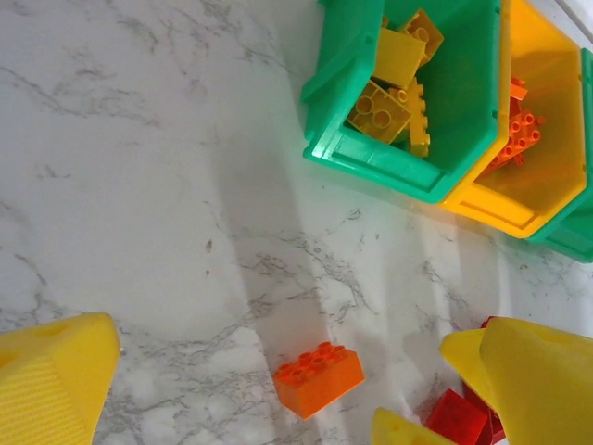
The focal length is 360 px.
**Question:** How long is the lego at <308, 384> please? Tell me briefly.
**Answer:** Approximately 5 cm.

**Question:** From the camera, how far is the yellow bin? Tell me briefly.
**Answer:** Approximately 33 cm.

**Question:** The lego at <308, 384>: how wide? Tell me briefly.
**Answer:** About 4 cm.

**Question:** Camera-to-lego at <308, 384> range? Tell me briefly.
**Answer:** 21 cm from the camera.

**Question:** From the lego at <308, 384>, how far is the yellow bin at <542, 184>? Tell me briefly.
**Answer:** Around 28 cm, point to point.

